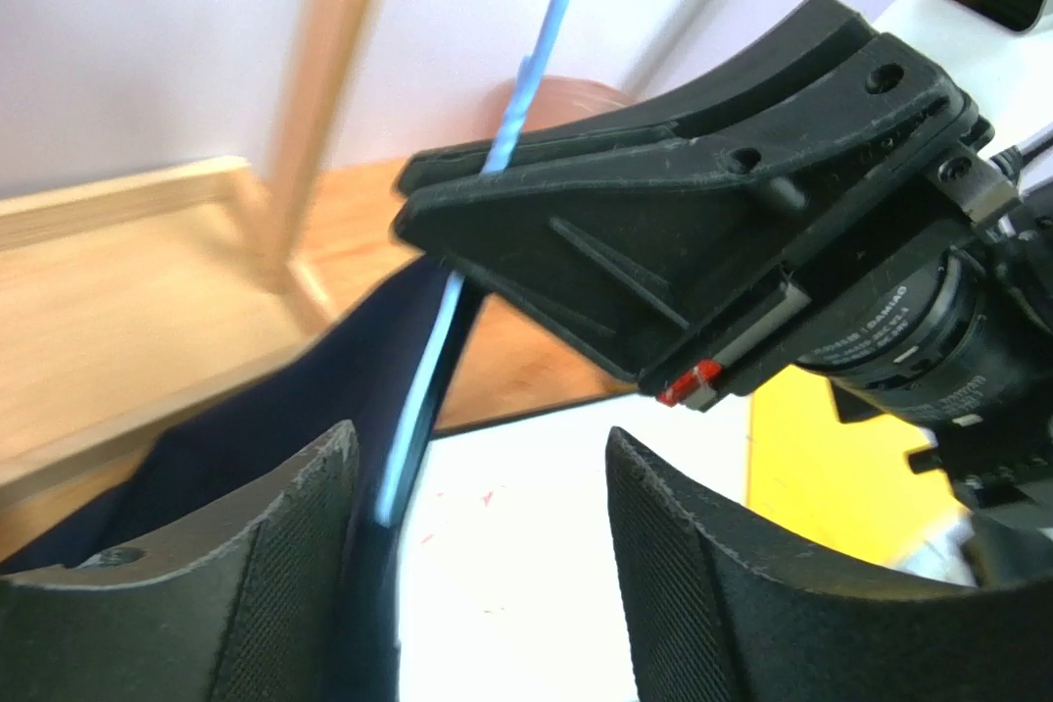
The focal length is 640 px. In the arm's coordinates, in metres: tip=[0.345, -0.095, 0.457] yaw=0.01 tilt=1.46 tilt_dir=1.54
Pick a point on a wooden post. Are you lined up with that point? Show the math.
Wooden post: at (311, 132)
Where the gripper would land, going straight down: (266, 668)
Error right in the image ≈ -0.058 m (measured in the arm's xy plane; from this camera angle, the point appears right of the landing spot)
Error up in the image ≈ 0.331 m
Image right, in the arm's axes = (cos(yaw), sin(yaw)) = (cos(0.01), sin(0.01)) = (1.000, 0.010)
Image up, in the arm's axes = (-sin(yaw), cos(yaw)) = (-0.010, 1.000)
Move = error right × image right + error up × image up = -0.058 × (1.000, 0.010) + 0.331 × (-0.010, 1.000) = (-0.061, 0.330) m
New position = tip + move = (0.345, -0.095) + (-0.061, 0.330) = (0.284, 0.235) m
Length of the move = √((-0.061)² + 0.330²) = 0.336 m
Lined up (within 0.02 m)? 0.336 ≥ 0.02, so no
